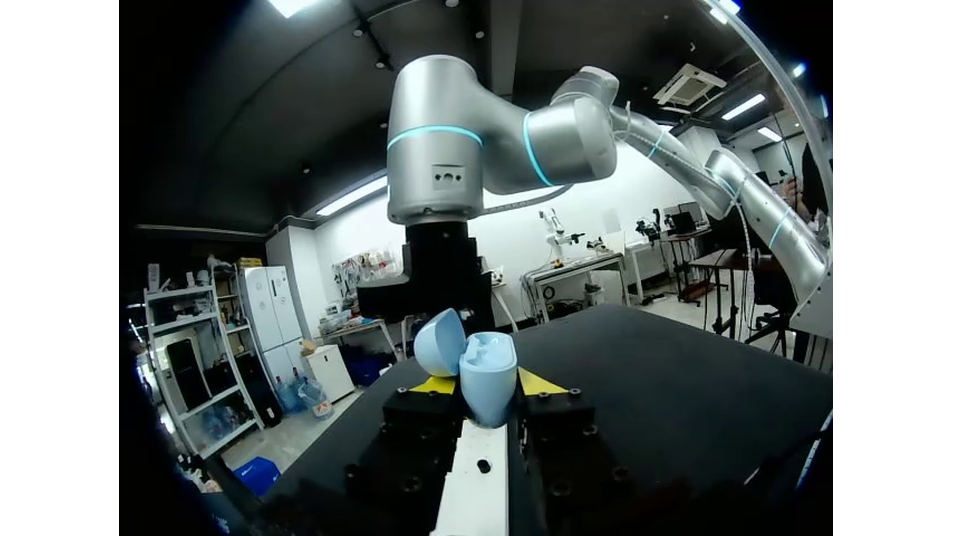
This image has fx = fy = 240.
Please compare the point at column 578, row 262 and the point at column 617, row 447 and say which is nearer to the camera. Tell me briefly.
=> The point at column 617, row 447 is the nearer one.
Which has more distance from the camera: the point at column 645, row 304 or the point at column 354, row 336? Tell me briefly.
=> That's the point at column 354, row 336.
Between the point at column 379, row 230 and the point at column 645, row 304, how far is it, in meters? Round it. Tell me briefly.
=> The distance is about 3.8 metres.
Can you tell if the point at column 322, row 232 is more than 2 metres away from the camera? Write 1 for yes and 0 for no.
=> 1
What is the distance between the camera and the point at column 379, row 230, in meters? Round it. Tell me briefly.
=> About 3.2 metres from the camera.
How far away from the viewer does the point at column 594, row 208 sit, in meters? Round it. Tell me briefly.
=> Its depth is about 3.0 metres.
